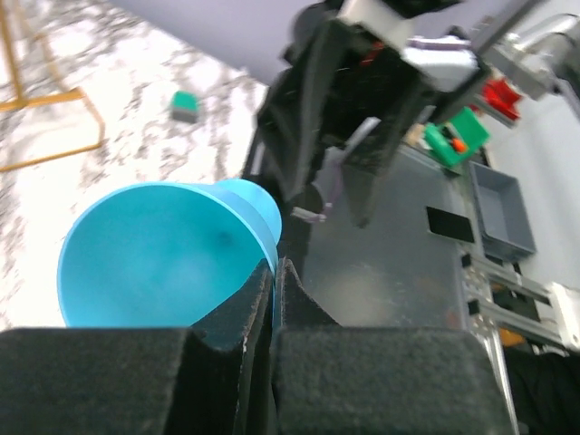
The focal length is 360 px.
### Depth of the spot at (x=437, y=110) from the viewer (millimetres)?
About 558 millimetres

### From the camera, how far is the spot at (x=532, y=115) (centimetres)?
About 261.2 centimetres

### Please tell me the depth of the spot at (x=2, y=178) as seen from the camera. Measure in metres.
About 0.436 metres

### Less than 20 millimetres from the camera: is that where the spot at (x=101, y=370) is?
No

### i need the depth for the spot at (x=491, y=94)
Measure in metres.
About 1.261 metres

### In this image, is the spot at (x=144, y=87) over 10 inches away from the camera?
Yes

